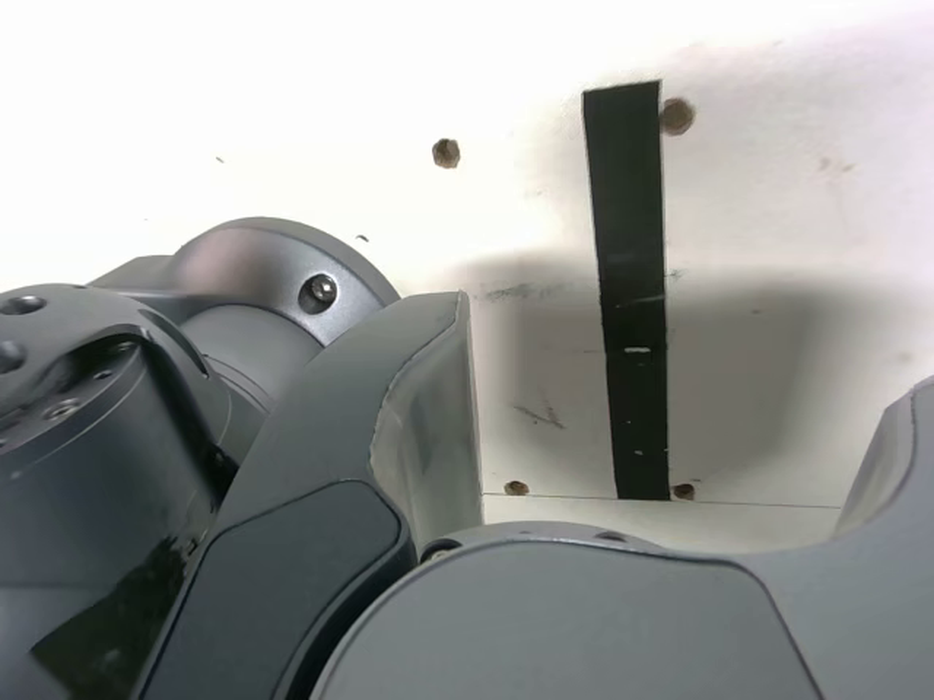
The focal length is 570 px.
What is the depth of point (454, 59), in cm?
15.5
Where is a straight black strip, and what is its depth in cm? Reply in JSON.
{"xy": [629, 290], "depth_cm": 17.8}
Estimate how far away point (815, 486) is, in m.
0.20
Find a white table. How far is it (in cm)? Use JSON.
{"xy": [291, 89], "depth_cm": 16.9}
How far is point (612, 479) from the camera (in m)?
0.22
